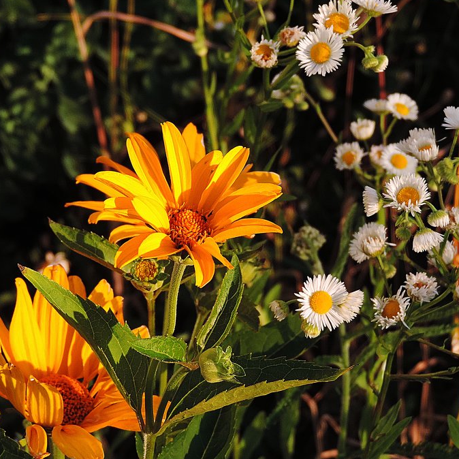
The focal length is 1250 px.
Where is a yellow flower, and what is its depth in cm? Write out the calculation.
Location: (182, 201)
Edge pixels: (67, 204), (278, 196)
Span in the image = sqrt((278 - 67)**2 + (204 - 196)**2) = 211 px
True span ~ 6.3 cm
Depth = focal length * true span / span in the image = 1250 * 6.3 / 211 = 37.3 cm
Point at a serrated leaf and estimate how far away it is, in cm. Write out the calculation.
Location: (248, 389)
Edge pixels: (163, 400), (342, 369)
Span in the image = sqrt((342 - 163)**2 + (400 - 369)**2) = 182 px
True span ~ 5.2 cm
Depth = focal length * true span / span in the image = 1250 * 5.2 / 182 = 35.7 cm
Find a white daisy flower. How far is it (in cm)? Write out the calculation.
Location: (321, 302)
Edge pixels: (321, 275), (322, 329)
Span in the image = sqrt((322 - 321)**2 + (329 - 275)**2) = 54 px
True span ~ 1.7 cm
Depth = focal length * true span / span in the image = 1250 * 1.7 / 54 = 39.4 cm
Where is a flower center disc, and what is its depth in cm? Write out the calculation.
Location: (71, 397)
Edge pixels: (54, 374), (84, 417)
Span in the image = sqrt((84 - 54)**2 + (417 - 374)**2) = 52 px
True span ~ 1.7 cm
Depth = focal length * true span / span in the image = 1250 * 1.7 / 52 = 40.9 cm
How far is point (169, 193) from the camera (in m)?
0.385
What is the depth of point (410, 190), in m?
0.410
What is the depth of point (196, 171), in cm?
38.4
